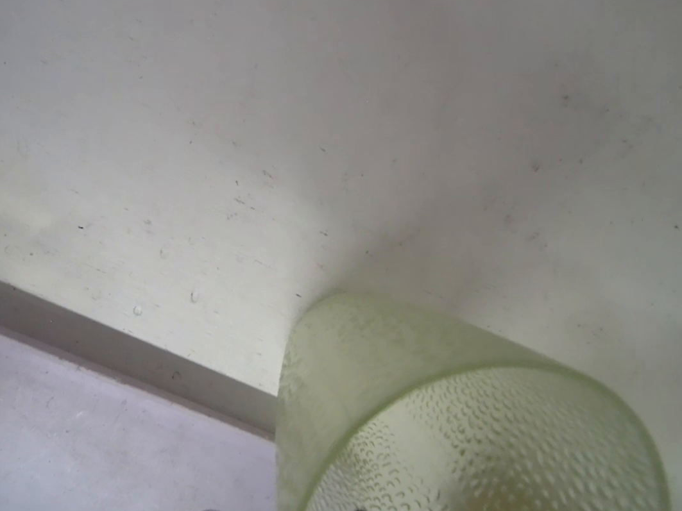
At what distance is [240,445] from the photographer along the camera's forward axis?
0.18 meters

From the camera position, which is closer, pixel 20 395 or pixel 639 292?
pixel 20 395

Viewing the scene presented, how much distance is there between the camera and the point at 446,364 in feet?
0.27

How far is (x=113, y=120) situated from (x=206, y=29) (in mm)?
48

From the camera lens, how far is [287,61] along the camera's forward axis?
0.17 meters

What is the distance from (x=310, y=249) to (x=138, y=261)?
0.230 ft

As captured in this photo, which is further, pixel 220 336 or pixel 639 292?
pixel 639 292

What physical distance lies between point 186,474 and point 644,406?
0.22 m

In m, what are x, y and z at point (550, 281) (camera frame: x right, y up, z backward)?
(0.093, -0.012, -0.211)

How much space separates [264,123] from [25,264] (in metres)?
0.11

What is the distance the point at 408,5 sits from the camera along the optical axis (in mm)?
181

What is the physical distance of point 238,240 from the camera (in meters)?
0.17

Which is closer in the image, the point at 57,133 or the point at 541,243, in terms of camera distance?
the point at 57,133

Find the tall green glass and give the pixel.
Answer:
[470, 474]

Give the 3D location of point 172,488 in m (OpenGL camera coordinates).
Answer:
(-0.074, -0.096, -0.177)

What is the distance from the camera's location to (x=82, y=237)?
0.523 feet

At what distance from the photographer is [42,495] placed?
0.16m

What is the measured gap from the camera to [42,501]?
164mm
